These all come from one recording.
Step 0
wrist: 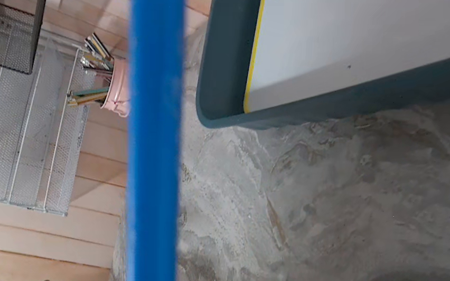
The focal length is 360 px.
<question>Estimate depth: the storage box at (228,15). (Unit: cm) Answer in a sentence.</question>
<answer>The depth is 41.5 cm.</answer>
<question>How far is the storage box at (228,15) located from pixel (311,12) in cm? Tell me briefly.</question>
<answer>Best guess: 10.7 cm.</answer>
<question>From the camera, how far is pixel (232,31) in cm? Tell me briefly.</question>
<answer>Around 41.5 cm.</answer>
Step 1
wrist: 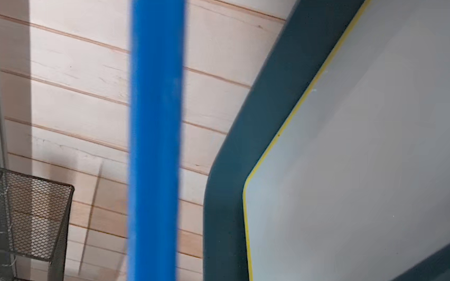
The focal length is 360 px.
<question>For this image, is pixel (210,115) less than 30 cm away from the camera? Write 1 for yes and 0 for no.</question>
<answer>0</answer>
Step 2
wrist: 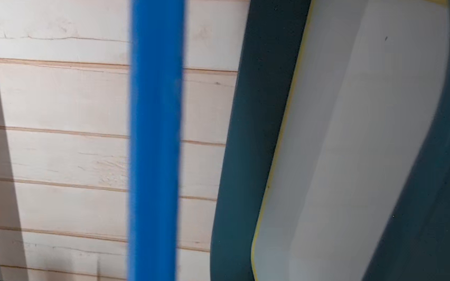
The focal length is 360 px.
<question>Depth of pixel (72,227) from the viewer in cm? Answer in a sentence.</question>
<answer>I'd say 43.2 cm.</answer>
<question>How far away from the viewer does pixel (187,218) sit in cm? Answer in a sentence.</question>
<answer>It's roughly 44.5 cm from the lens.</answer>
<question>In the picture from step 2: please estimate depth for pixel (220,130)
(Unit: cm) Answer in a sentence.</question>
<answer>The depth is 40.2 cm.</answer>
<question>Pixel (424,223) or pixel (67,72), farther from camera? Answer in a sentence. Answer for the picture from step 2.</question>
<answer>The more distant is pixel (67,72).</answer>
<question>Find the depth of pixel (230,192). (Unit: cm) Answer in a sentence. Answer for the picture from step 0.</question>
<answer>The camera is 43.3 cm from pixel (230,192).</answer>
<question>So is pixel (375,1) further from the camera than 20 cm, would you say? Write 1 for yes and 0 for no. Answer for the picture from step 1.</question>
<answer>1</answer>
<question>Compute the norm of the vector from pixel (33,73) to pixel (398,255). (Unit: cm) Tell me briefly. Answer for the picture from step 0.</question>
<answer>Just about 65.1 cm.</answer>
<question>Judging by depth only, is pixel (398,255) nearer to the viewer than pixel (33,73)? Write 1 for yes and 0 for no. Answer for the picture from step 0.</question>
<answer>1</answer>
